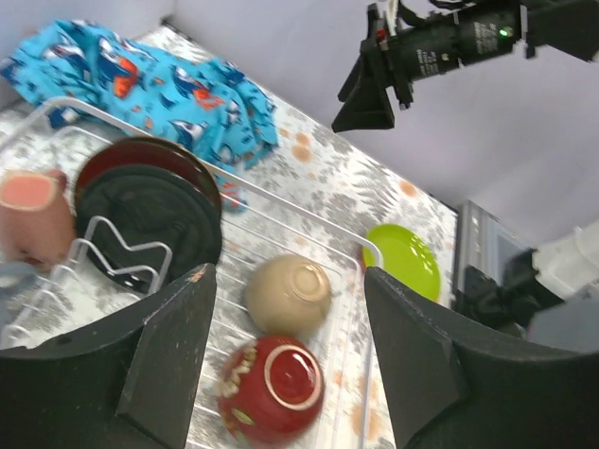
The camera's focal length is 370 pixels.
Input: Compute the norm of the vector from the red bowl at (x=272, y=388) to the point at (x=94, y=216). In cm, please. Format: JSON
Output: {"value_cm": 23.9}
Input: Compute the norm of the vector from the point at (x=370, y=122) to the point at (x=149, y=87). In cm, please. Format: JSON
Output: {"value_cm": 31.8}
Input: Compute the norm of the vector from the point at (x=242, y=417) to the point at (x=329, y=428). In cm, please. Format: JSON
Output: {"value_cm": 13.7}
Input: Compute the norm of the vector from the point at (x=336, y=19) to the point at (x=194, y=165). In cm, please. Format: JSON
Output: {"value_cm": 46.3}
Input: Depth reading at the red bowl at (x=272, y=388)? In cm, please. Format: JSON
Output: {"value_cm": 33.6}
